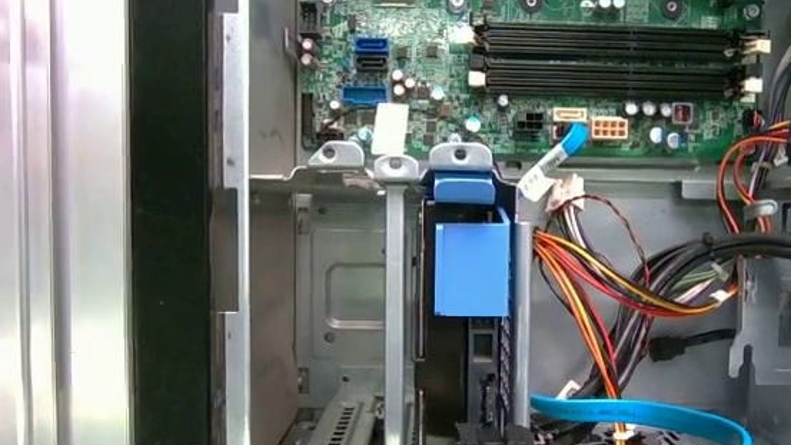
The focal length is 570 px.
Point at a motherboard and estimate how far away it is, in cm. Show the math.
Position in the image: (501, 9)
Edge pixels: (299, 15), (759, 22)
Apparent size = sqrt((759 - 299)**2 + (22 - 15)**2) = 460 px
True size ~ 24.3 cm
Depth = focal length * true size / apparent size = 570 * 24.3 / 460 = 30.1 cm
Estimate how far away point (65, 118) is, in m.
0.306
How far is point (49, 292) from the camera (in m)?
0.308
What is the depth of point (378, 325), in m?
0.314
